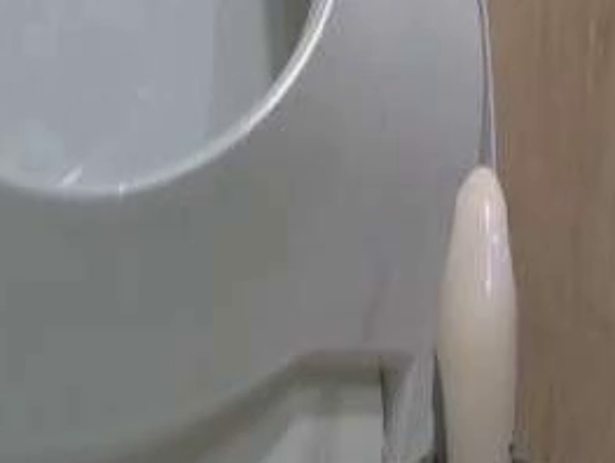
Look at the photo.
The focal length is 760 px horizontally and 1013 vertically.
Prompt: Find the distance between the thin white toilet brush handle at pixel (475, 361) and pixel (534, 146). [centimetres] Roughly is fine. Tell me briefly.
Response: Around 51cm.

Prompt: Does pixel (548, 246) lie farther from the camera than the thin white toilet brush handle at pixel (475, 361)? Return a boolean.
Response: true

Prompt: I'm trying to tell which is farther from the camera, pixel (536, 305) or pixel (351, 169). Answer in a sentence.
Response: Pixel (536, 305) is further away.

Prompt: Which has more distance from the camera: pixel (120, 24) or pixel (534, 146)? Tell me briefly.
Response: Looks like pixel (534, 146).

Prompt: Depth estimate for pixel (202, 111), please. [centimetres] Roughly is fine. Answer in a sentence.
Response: I'd say 34cm.

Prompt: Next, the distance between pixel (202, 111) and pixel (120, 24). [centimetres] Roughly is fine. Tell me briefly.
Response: About 4cm apart.

